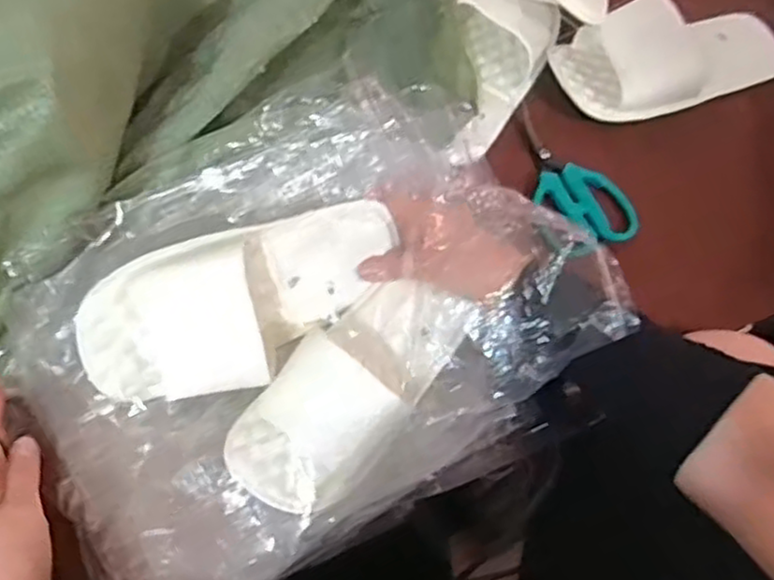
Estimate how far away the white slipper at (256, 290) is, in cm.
49.7
